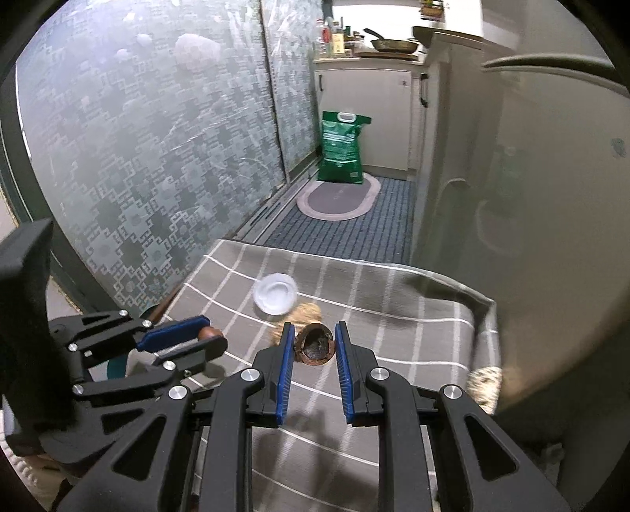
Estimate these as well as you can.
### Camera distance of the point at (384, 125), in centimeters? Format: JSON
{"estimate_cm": 113.3}

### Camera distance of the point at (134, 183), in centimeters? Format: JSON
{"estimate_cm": 42.2}

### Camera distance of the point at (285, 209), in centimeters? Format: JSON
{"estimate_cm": 113.2}

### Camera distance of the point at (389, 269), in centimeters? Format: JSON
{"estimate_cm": 20.0}

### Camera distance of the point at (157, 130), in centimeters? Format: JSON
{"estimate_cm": 43.3}

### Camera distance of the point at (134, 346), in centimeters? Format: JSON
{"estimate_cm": 13.2}

